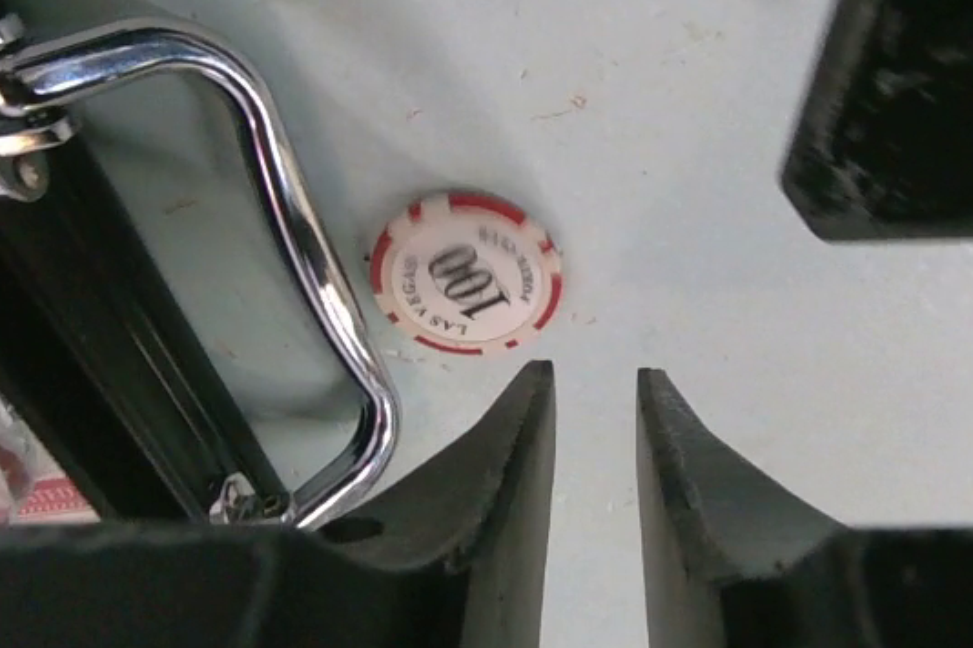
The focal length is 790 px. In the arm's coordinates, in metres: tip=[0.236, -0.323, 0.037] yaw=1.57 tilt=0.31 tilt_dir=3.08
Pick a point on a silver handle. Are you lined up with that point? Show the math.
Silver handle: at (35, 79)
Spot straight below the gripper: (587, 295)
Offset right in the picture ≈ -0.080 m
Offset up in the picture ≈ 0.060 m
Picture right, in the arm's axes = (cos(yaw), sin(yaw)) = (cos(1.57), sin(1.57)) = (0.001, 1.000)
Picture up, in the arm's axes = (-sin(yaw), cos(yaw)) = (-1.000, 0.001)
Move = offset right × picture right + offset up × picture up = -0.080 × (0.001, 1.000) + 0.060 × (-1.000, 0.001) = (-0.060, -0.080) m
Target = tip + move = (0.236, -0.323) + (-0.060, -0.080) = (0.176, -0.403) m
Distance to move = √((-0.060)² + (-0.080)²) = 0.100 m
Lined up (within 0.02 m)? 0.100 ≥ 0.02, so no
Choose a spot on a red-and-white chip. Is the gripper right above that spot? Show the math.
Red-and-white chip: at (463, 257)
Spot straight below the gripper: (587, 295)
Offset right in the picture ≈ -0.026 m
Offset up in the picture ≈ 0.011 m
Picture right, in the arm's axes = (cos(yaw), sin(yaw)) = (cos(1.57), sin(1.57)) = (0.001, 1.000)
Picture up, in the arm's axes = (-sin(yaw), cos(yaw)) = (-1.000, 0.001)
Move = offset right × picture right + offset up × picture up = -0.026 × (0.001, 1.000) + 0.011 × (-1.000, 0.001) = (-0.011, -0.026) m
Target = tip + move = (0.236, -0.323) + (-0.011, -0.026) = (0.225, -0.349) m
Distance to move = √((-0.011)² + (-0.026)²) = 0.028 m
Lined up (within 0.02 m)? 0.028 ≥ 0.02, so no
